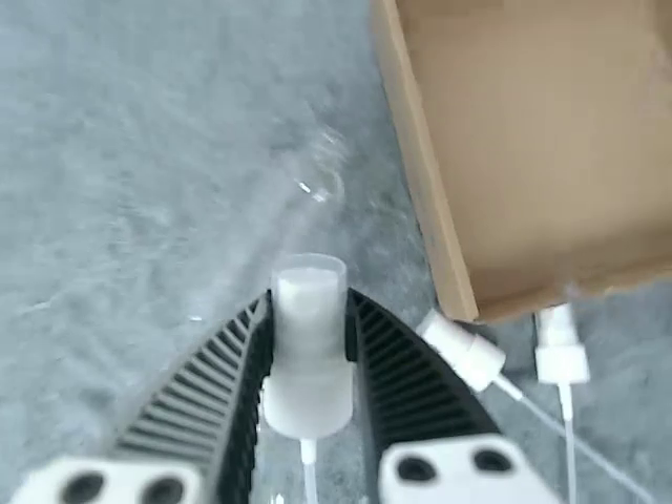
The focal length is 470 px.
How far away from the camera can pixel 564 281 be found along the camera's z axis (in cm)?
26.7

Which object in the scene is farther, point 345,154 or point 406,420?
point 345,154

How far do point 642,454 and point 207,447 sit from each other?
0.847 ft

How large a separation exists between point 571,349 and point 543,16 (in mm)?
200

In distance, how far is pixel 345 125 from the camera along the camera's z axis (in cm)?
30.2

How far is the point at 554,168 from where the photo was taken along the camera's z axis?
0.280m

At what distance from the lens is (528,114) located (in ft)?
0.934

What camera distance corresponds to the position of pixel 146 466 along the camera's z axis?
7.3cm

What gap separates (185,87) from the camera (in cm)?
31.6

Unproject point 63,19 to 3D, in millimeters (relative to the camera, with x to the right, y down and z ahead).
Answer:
(-191, -167, 332)

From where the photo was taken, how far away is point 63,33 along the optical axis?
330 millimetres

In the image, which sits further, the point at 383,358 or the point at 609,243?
the point at 609,243

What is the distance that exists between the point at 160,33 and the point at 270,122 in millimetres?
102

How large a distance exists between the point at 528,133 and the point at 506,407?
159 millimetres

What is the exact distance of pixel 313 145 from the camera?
30.0cm

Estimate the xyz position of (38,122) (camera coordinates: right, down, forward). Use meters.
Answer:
(-0.200, -0.091, 0.319)
